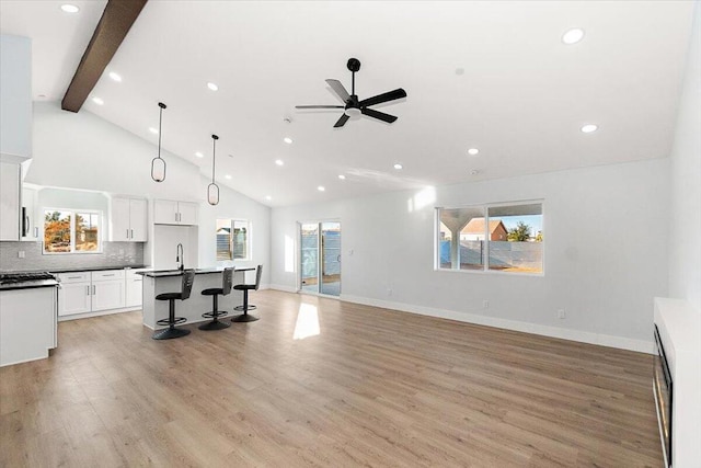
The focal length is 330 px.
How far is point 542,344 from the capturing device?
4.58 m

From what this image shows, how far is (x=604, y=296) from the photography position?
456cm

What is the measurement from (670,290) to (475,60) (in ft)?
11.3

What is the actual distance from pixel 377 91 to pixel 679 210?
10.5ft

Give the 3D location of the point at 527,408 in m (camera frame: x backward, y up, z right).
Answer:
(-2.86, -1.50, 1.52)

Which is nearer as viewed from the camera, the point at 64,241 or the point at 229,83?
the point at 229,83

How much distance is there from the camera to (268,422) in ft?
8.64

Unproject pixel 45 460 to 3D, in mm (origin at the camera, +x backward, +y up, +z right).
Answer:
(-2152, -1470, -1977)

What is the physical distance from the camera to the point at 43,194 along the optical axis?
6238 mm

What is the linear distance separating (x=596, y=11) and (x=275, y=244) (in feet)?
28.8

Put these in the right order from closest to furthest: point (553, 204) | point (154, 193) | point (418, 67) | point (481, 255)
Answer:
point (418, 67)
point (553, 204)
point (481, 255)
point (154, 193)

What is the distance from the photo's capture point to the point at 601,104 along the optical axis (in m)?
3.37

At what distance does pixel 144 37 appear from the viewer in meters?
3.97

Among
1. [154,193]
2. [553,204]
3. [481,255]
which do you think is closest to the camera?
[553,204]

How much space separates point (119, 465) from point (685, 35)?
495cm

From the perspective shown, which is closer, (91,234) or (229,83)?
(229,83)

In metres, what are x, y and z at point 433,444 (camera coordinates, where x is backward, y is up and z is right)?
(-2.36, -1.49, 0.59)

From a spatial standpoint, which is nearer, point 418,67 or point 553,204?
point 418,67

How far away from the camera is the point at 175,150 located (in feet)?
24.5

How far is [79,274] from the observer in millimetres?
6125

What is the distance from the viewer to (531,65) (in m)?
3.01

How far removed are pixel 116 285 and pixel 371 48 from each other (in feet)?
21.3

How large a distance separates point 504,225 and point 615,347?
2.27 m
